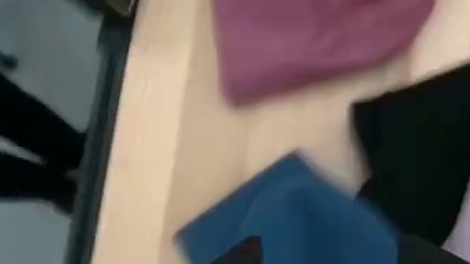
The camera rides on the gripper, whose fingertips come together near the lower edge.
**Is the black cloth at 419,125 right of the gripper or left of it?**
right

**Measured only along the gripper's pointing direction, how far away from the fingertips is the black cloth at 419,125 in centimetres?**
13.3

